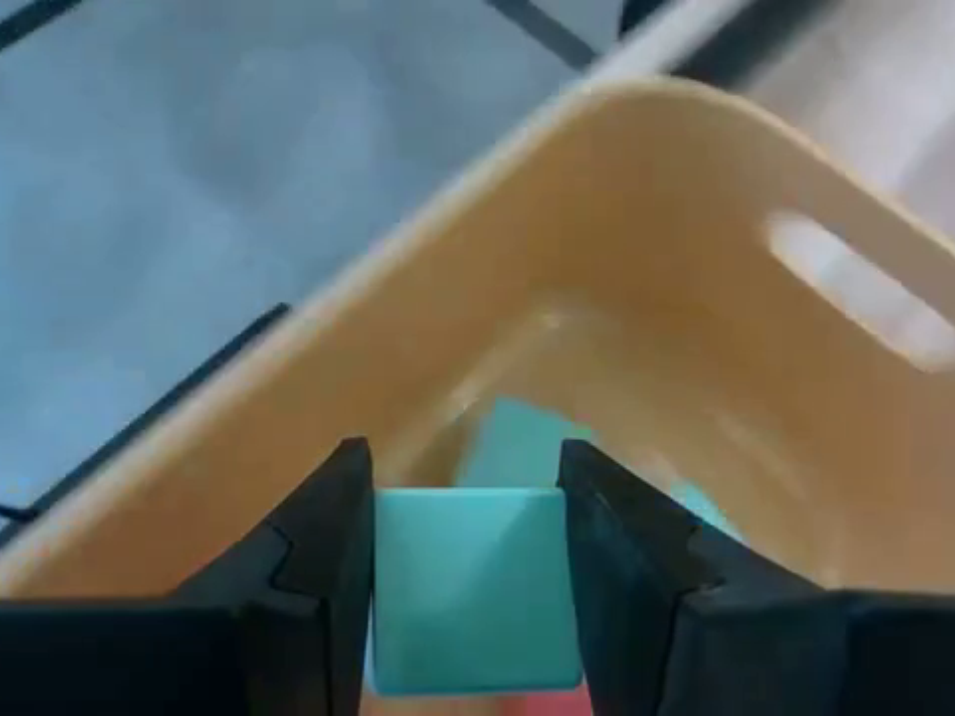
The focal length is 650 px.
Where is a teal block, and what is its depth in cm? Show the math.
Location: (472, 587)
Edge pixels: (374, 593), (569, 587)
Apparent size = √((569 − 374)² + (593 − 587)²) = 195 px
Physical size ≈ 2.8 cm
Depth = focal length × physical size / apparent size = 650 × 2.8 / 195 = 9.3 cm
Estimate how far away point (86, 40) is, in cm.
98.7
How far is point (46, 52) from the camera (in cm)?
98.1
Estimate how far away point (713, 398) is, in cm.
18.5
